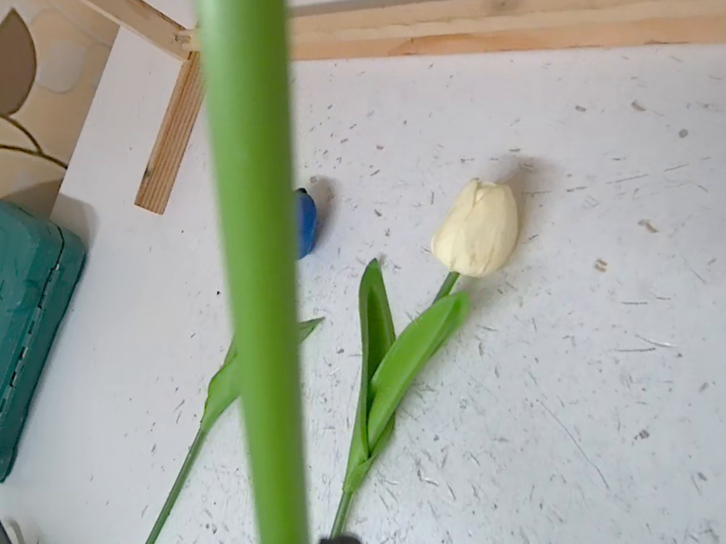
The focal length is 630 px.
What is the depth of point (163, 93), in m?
0.599
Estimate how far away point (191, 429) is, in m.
0.433
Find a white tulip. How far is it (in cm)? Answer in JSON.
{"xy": [478, 235], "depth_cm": 28.4}
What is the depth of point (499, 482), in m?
0.275
